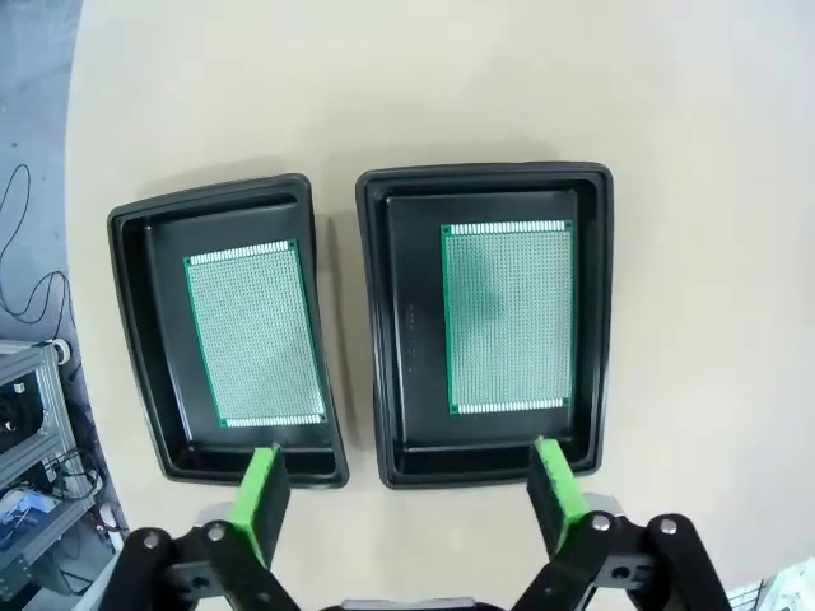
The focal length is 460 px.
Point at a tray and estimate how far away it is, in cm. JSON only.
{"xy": [428, 446], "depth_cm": 29.6}
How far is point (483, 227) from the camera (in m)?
0.26
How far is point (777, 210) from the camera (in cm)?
25.0
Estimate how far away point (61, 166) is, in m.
1.10
